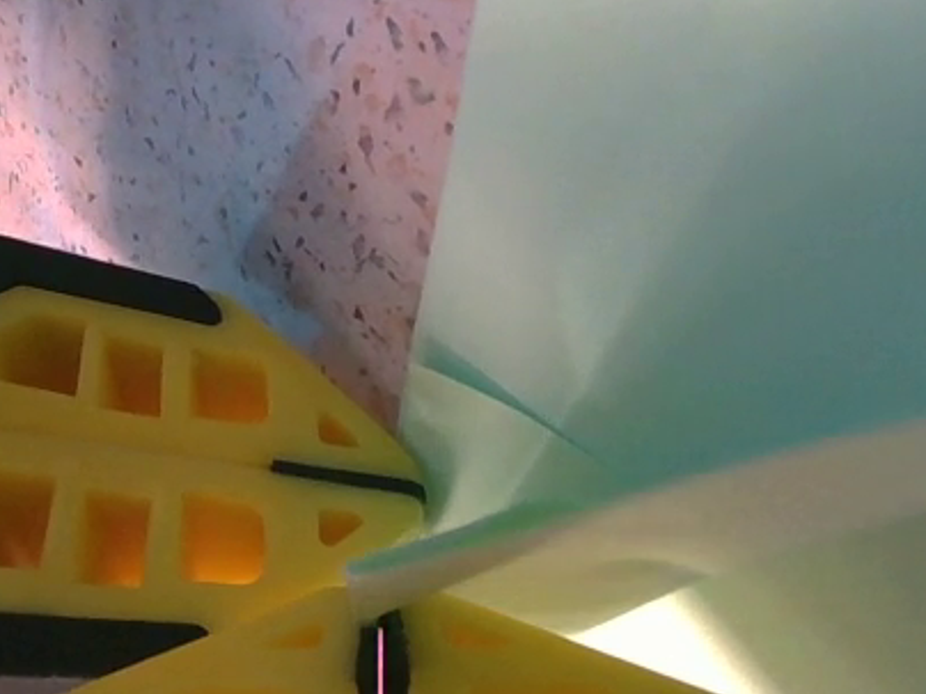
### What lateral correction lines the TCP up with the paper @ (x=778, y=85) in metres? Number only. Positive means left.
-0.032

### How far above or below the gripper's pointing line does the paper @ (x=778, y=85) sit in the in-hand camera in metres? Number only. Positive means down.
-0.056

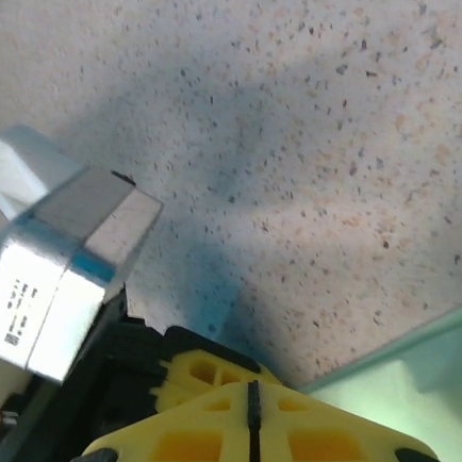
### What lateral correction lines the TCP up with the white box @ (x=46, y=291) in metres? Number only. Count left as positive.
0.044

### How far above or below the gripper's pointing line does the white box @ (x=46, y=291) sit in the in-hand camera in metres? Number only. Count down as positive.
-0.026

